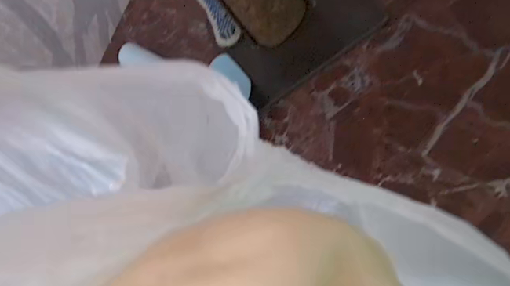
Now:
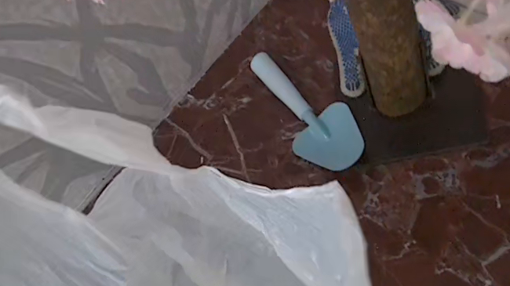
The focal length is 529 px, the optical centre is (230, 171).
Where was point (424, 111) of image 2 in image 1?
[309, 23]
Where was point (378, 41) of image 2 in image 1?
out of view
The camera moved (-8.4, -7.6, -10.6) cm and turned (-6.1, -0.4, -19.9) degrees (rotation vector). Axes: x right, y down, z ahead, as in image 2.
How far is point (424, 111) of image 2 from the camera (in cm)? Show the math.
In image 1: (309, 23)
Lens distortion: small, but non-square pixels can throw off triangulation
Depth by eye ≈ 54.4 cm
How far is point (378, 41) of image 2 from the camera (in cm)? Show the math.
In image 1: out of view, so can't triangulate
Depth by eye ≈ 47.0 cm
